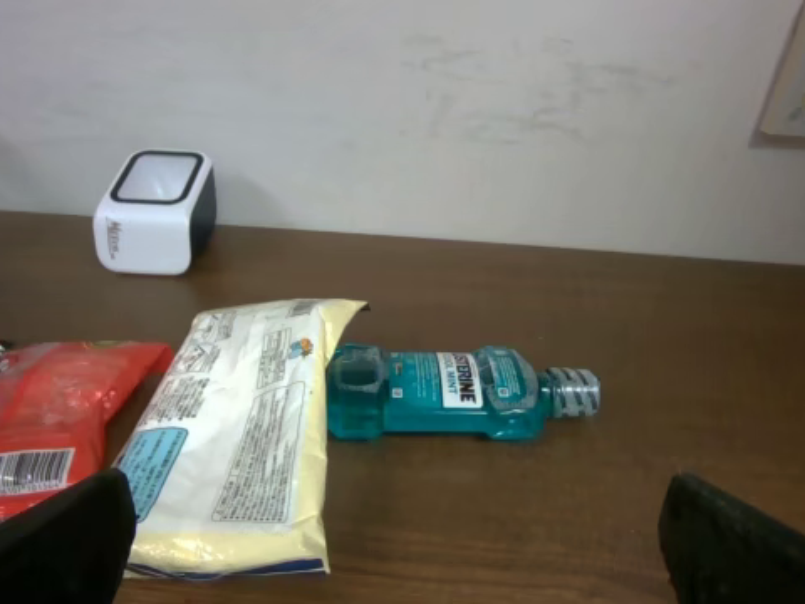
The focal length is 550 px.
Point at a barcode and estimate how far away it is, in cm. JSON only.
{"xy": [20, 472], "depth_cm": 26.5}
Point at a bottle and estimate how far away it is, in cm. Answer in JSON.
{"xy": [478, 393], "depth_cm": 33.3}
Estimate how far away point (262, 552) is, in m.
0.236
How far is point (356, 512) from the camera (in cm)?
29.4
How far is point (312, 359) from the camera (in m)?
0.322
